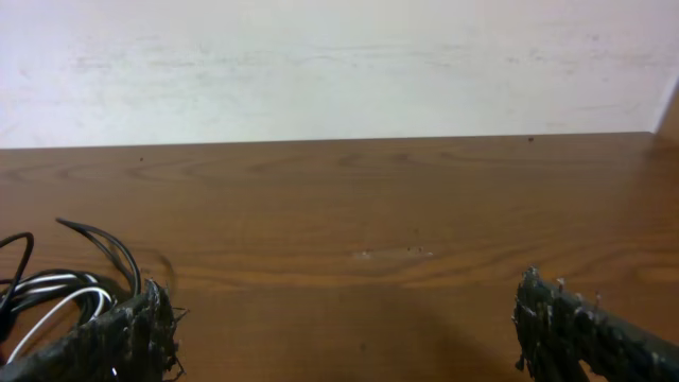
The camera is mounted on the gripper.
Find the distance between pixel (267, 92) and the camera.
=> 567 mm
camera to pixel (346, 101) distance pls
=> 574 mm
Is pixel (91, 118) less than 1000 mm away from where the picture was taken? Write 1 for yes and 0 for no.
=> 1
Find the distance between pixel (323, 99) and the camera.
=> 572 mm
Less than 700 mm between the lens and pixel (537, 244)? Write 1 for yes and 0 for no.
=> 1
